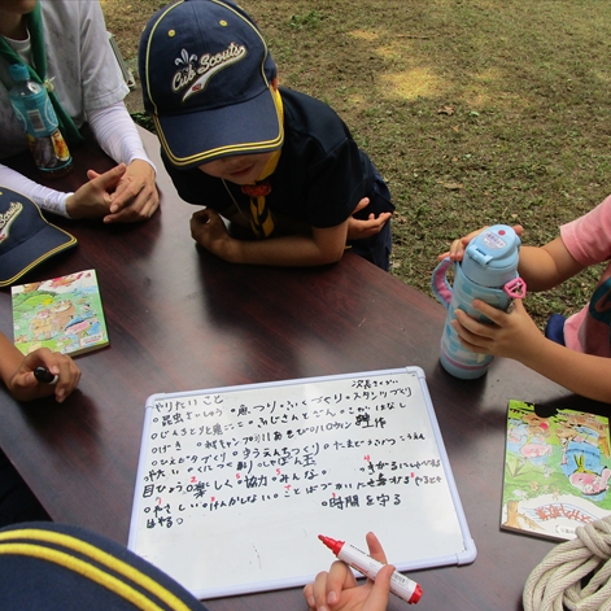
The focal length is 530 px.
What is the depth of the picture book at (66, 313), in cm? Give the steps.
Edges: (12, 314), (104, 314)
Actual size ≈ 18.7 cm
Apparent size = 104 - 12 = 92 px
Depth = focal length * actual size / apparent size = 530 * 18.7 / 92 = 107.7 cm
